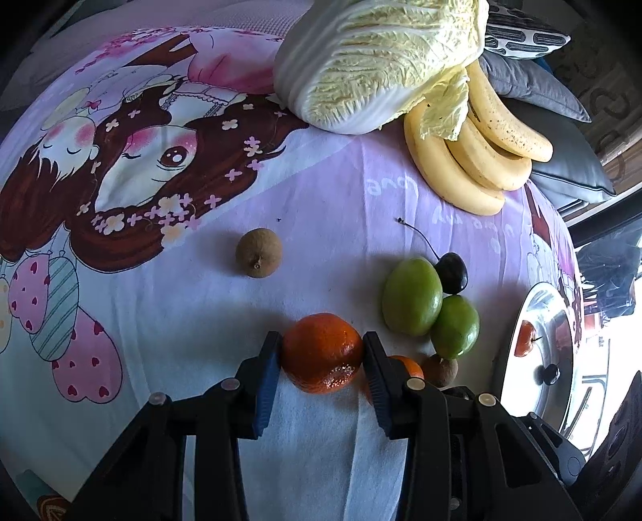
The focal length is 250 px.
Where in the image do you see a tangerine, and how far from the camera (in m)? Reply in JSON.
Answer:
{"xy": [321, 353], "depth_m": 0.103}

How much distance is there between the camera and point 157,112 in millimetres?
138

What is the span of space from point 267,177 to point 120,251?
0.109 metres

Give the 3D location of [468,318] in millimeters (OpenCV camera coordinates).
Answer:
(94, 28, 135)

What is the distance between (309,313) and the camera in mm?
141

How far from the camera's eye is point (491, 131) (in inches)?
5.81

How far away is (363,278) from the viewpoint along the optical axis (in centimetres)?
15.6

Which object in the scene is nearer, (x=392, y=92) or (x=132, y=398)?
(x=132, y=398)

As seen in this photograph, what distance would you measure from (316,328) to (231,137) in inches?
5.88

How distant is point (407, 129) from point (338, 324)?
6.62 inches

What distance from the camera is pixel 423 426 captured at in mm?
57

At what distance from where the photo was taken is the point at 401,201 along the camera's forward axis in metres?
0.181

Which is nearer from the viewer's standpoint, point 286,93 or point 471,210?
point 286,93

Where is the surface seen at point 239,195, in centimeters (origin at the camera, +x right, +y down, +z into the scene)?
(-5.2, -5.1, 14.6)

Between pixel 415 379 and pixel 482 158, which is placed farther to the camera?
pixel 482 158

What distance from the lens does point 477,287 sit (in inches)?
7.37

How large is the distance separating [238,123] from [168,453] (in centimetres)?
20.5

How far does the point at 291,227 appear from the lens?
0.494ft
